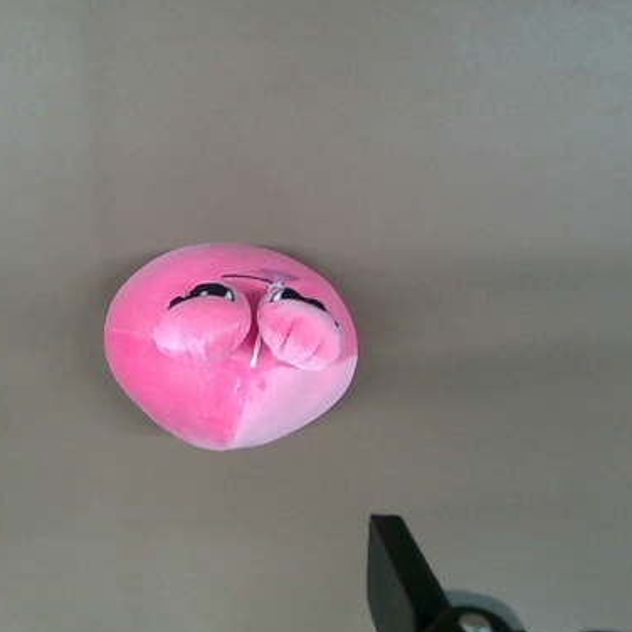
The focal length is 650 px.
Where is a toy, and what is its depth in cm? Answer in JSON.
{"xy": [229, 342], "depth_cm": 36.3}
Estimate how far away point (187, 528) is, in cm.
59.8
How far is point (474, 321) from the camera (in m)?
0.555
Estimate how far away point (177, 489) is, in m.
0.589
